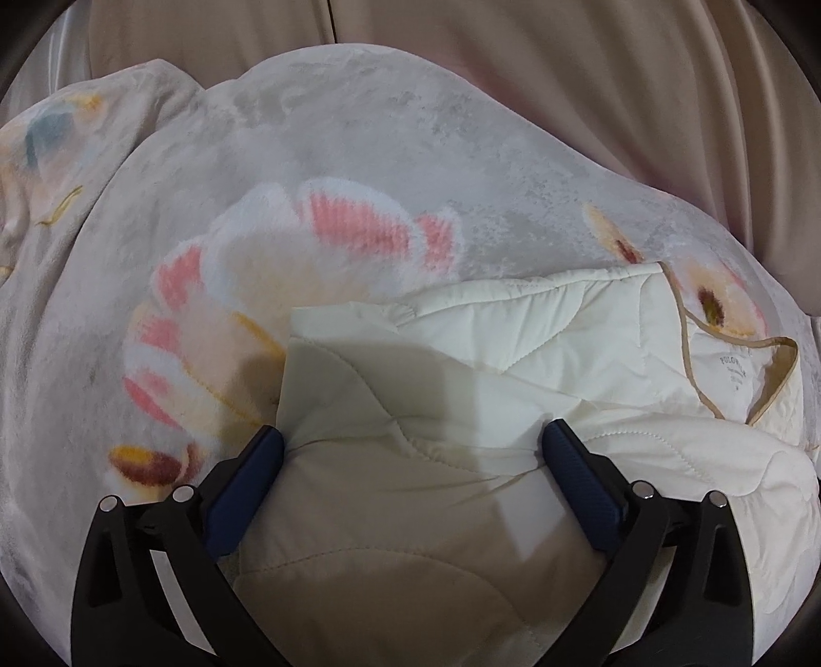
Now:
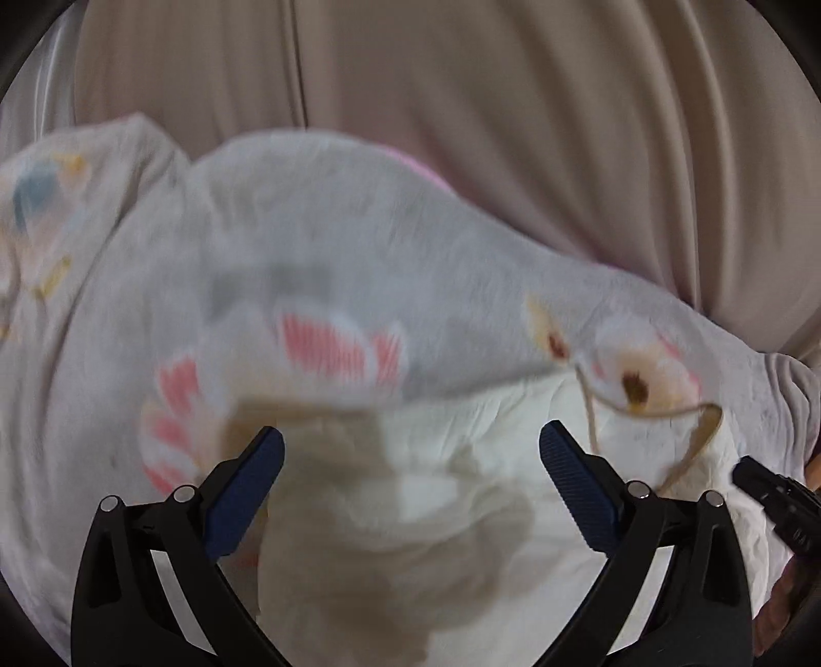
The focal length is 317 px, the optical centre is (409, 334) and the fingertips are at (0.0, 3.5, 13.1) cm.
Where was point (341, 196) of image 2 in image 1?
[377, 92]
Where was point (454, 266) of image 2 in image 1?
[506, 165]
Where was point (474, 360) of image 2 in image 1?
[541, 249]
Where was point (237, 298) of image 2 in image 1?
[256, 184]
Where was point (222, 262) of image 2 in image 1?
[243, 155]
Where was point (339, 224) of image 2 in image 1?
[377, 116]
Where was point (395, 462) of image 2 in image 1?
[454, 352]
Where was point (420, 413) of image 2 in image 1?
[486, 291]
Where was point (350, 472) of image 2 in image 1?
[392, 366]
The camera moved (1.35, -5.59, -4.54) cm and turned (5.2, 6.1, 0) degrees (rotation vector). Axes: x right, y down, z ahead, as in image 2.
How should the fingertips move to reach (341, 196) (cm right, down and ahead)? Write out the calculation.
Match in image 1: (377, 92)
Lens distortion: too large to triangulate
Estimated depth ≈ 26.7 cm
Right of the camera ≈ -6.2 cm
Down from the camera ≈ -12.7 cm
Offset = (right, down, depth) − fingertips = (-6.2, -12.7, 26.7) − (0.0, 3.5, 13.1) = (-6.2, -16.2, 13.6) cm
Would closing now pinch that exact spot? no
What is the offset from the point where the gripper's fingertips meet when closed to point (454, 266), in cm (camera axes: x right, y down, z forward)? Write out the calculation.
Match in image 1: (506, 165)
Lens distortion: too large to triangulate
Estimated depth ≈ 28.8 cm
Right of the camera ≈ 4.2 cm
Down from the camera ≈ -6.3 cm
Offset = (right, down, depth) − fingertips = (4.2, -6.3, 28.8) − (0.0, 3.5, 13.1) = (4.2, -9.8, 15.7) cm
Would closing now pinch that exact spot? no
